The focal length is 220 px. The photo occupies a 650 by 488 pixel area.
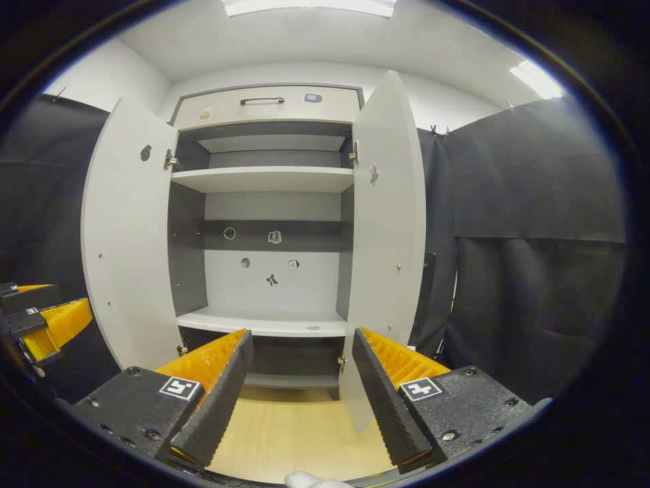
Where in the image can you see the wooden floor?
(292, 434)

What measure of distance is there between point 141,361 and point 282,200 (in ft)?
2.33

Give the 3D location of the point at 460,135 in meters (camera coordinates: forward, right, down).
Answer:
(0.957, 0.834, -0.729)

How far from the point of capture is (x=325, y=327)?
57.1cm

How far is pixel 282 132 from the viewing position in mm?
541

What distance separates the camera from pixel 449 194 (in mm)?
1082

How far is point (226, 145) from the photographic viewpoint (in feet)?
2.06

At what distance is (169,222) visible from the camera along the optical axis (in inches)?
18.36

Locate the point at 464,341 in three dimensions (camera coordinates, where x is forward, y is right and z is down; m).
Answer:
(0.939, 0.829, 0.616)

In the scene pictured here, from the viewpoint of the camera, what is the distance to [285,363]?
65.7 cm

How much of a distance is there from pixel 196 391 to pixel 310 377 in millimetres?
701

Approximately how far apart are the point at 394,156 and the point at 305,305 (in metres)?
0.69

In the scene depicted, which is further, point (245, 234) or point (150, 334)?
point (245, 234)

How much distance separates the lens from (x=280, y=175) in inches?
19.13

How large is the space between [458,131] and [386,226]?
1247 mm

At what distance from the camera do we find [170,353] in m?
0.40

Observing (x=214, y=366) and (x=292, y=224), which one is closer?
(x=214, y=366)

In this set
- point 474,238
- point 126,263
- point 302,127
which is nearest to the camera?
point 126,263
